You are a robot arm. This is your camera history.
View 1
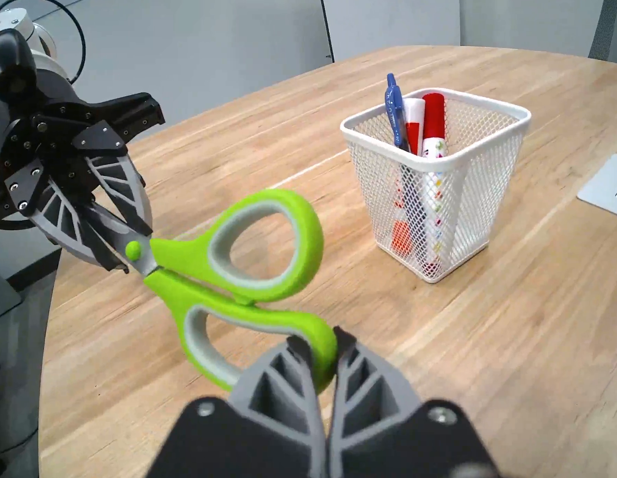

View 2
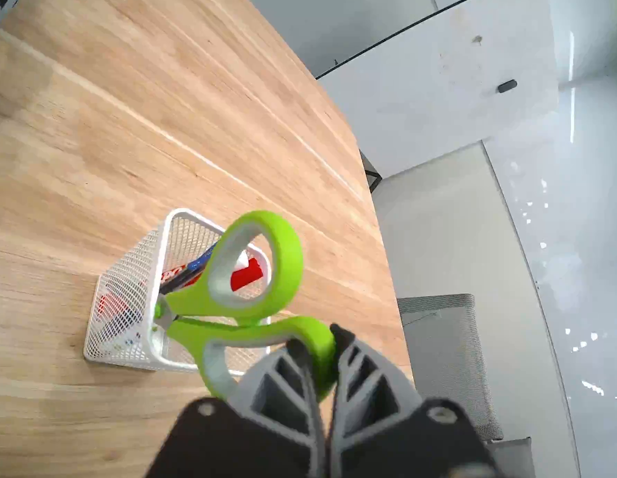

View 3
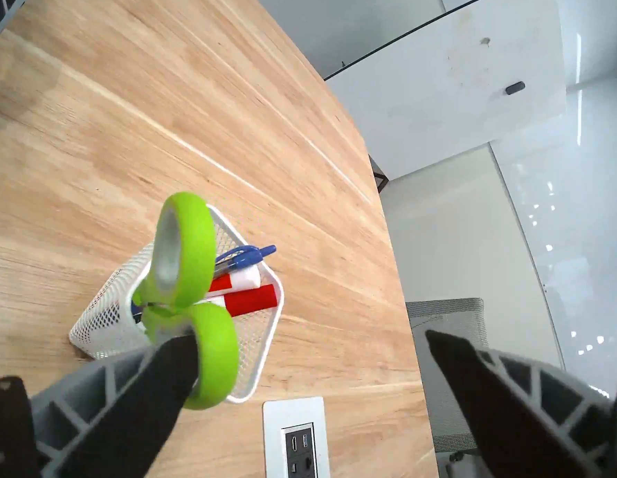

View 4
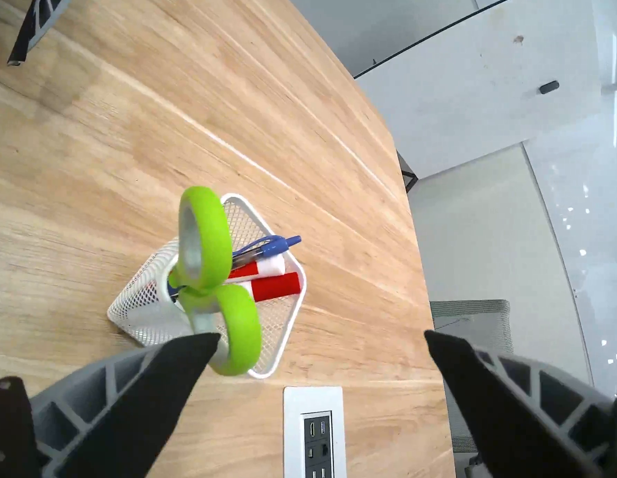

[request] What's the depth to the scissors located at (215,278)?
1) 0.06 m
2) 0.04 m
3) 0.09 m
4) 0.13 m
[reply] 4
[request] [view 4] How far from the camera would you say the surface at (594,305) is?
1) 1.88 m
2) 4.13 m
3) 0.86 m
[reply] 1
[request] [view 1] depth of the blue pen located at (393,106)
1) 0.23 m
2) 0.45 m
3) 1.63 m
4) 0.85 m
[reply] 1
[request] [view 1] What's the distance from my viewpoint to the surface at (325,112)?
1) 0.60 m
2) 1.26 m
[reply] 1
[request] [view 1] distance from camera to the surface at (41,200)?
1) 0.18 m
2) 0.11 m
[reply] 1
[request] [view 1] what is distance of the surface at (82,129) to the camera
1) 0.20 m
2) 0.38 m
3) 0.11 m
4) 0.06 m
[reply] 1
